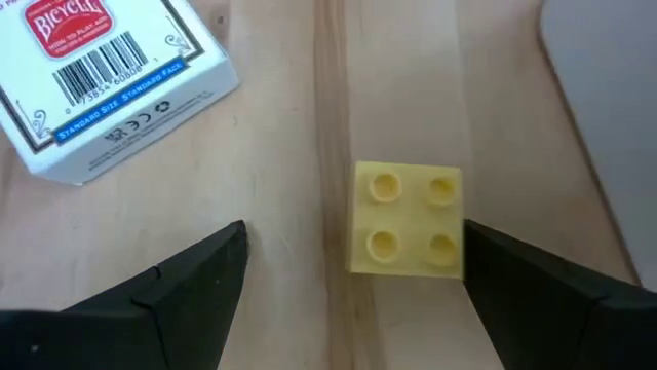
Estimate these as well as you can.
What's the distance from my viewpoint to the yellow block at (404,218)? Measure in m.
approx. 0.09 metres
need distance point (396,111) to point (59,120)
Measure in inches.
approx. 4 inches
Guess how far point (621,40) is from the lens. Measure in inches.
approx. 4 inches
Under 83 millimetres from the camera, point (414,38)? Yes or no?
no
